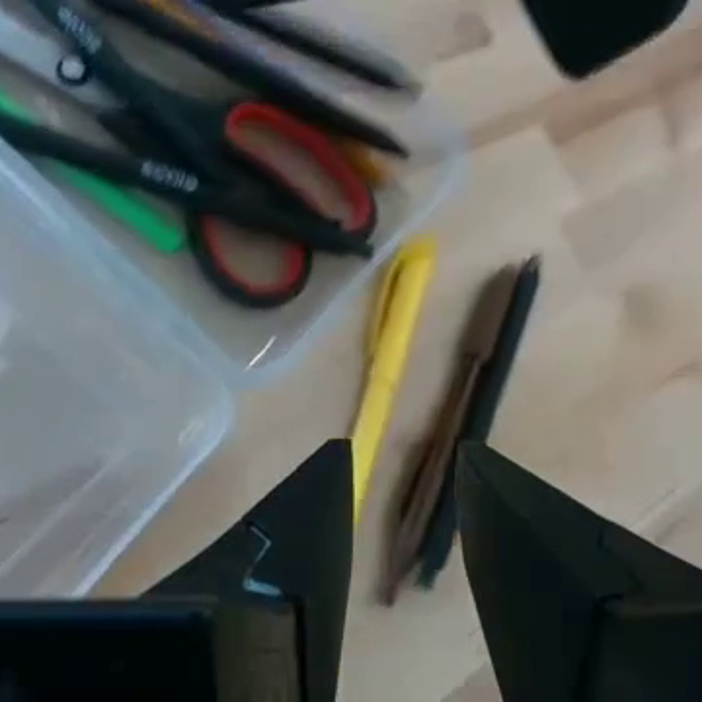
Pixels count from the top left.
Prompt: What's the straight-line gap from fingertip to the yellow pencil at (389, 351)?
Response: 129 mm

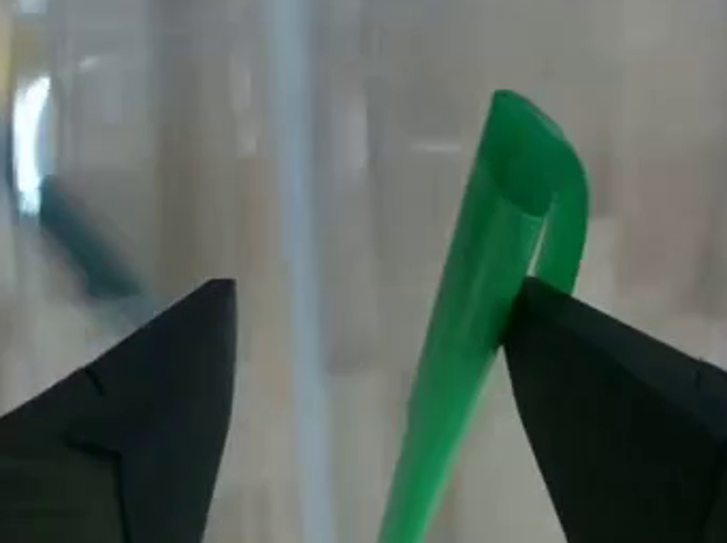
Prompt: What's the straight-line gap from fingertip to the green marker at (480, 297)?
Response: 15 mm

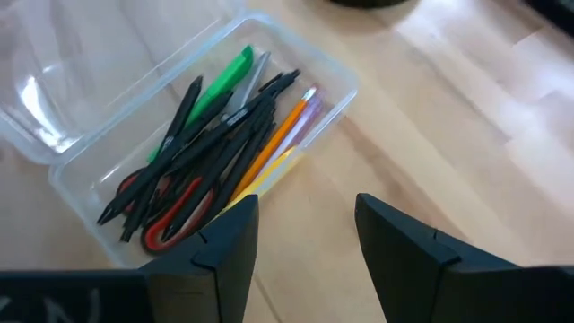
Prompt: What's the straight-line gap from fingertip to the orange pencil at (280, 135)?
Response: 138 mm

